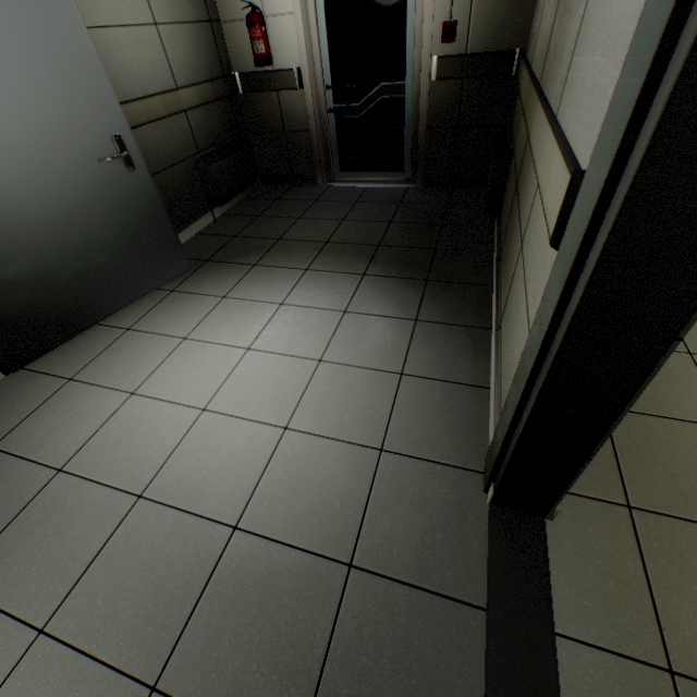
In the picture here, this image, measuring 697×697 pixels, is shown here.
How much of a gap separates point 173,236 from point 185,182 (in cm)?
100

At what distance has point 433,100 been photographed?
354cm

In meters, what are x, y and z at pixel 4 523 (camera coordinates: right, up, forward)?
(-1.52, -0.78, 1.55)

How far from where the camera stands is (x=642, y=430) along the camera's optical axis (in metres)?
1.61

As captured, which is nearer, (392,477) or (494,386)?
(392,477)

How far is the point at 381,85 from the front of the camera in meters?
3.71

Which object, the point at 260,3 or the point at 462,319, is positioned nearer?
the point at 462,319

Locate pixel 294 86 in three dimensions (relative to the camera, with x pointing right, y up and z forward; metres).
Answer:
(-0.58, 2.84, 3.78)

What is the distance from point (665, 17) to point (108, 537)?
7.07 feet

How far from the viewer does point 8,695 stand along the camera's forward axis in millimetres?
1123

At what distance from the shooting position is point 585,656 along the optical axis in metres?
1.08

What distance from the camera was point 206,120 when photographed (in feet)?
11.9

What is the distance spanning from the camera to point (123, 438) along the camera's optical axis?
1.83m

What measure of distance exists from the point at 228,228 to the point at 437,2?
279 centimetres

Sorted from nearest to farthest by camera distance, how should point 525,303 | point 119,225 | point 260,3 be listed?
point 525,303 < point 119,225 < point 260,3

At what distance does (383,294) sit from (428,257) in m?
0.64

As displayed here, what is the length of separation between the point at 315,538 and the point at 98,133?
8.89ft

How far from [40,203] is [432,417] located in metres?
2.60

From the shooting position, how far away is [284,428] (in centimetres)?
179

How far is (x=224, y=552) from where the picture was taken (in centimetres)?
138

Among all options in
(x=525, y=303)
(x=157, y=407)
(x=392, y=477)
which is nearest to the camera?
(x=525, y=303)

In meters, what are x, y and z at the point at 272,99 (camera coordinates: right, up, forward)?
(-0.86, 2.84, 3.98)

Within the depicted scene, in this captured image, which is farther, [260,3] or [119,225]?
[260,3]
